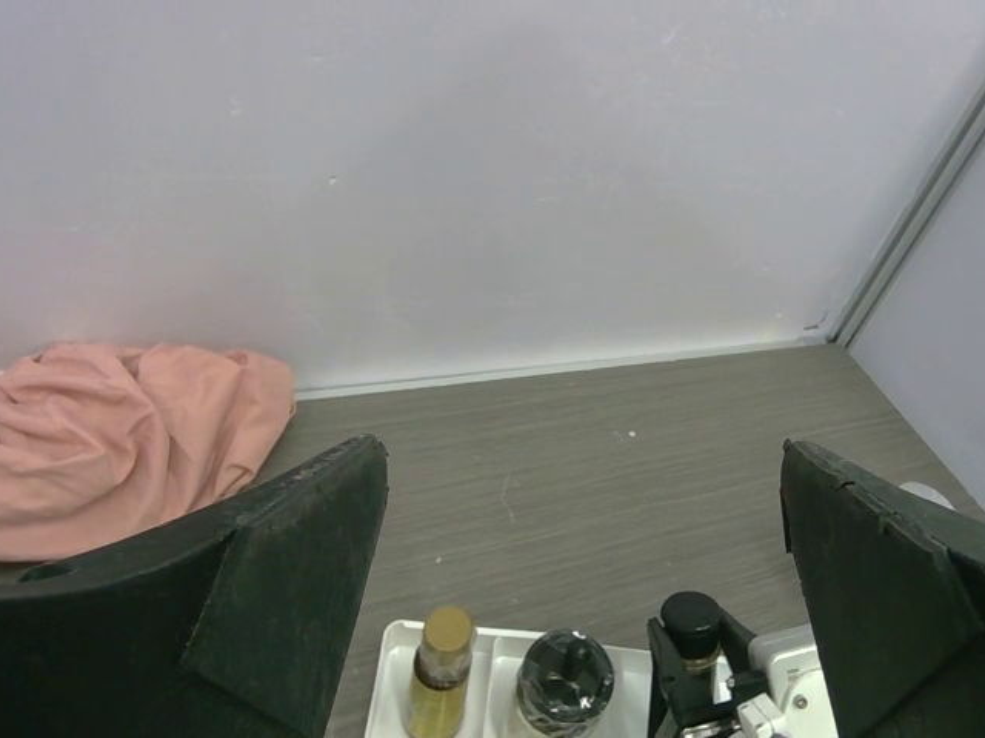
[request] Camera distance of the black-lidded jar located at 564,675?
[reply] 42.4 centimeters
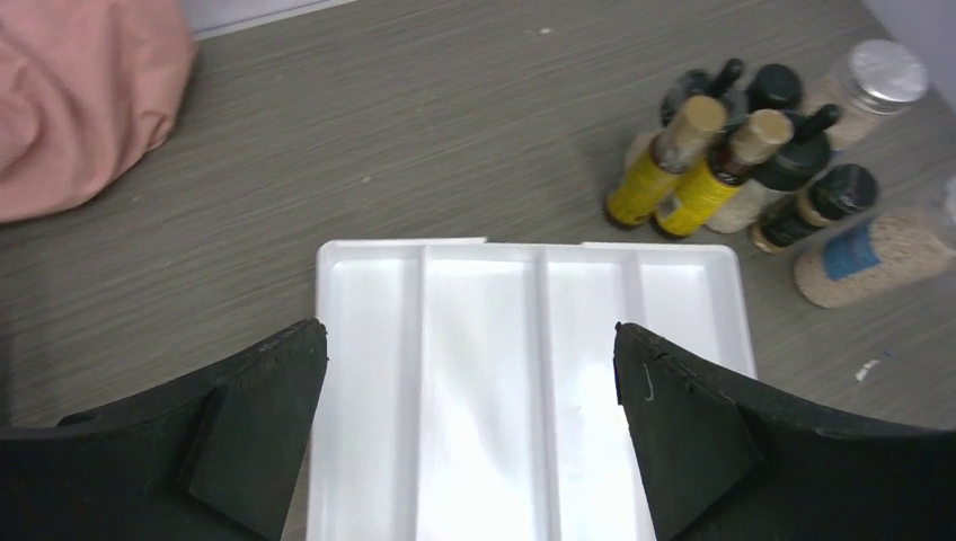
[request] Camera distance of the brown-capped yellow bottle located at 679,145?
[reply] 34.2 centimeters
